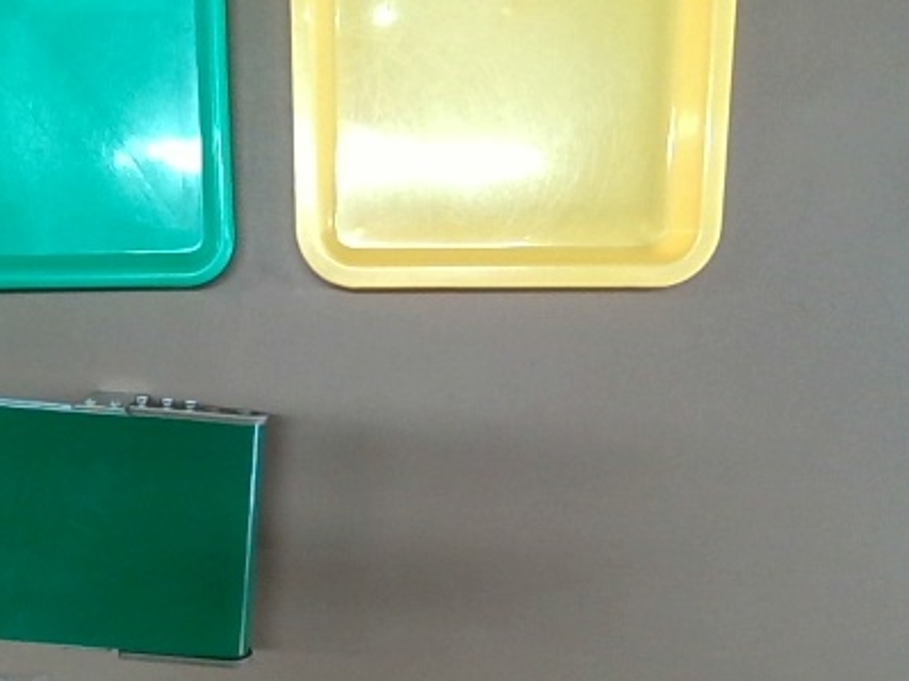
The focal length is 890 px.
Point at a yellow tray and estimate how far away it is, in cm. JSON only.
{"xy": [516, 48], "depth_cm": 54.8}
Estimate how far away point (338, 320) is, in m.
0.580
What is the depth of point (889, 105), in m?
0.556
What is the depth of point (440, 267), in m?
0.553
